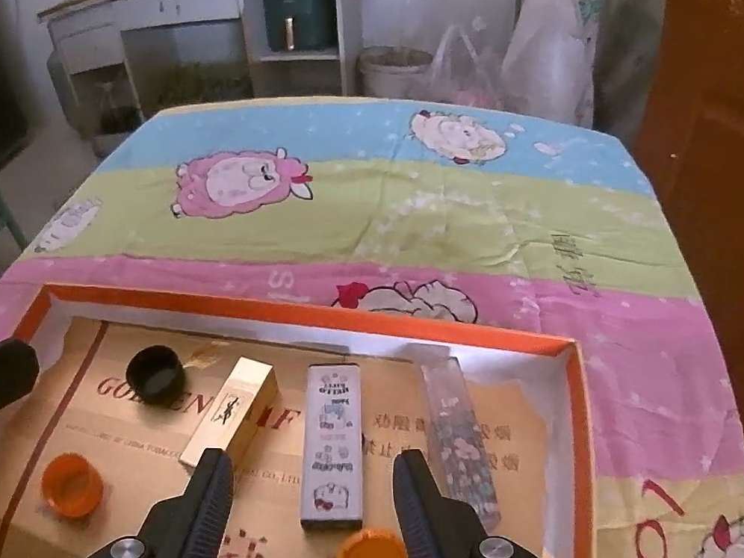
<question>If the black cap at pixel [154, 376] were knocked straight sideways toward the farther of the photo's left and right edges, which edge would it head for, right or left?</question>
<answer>right</answer>
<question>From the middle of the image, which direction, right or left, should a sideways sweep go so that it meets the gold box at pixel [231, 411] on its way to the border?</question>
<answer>left</answer>
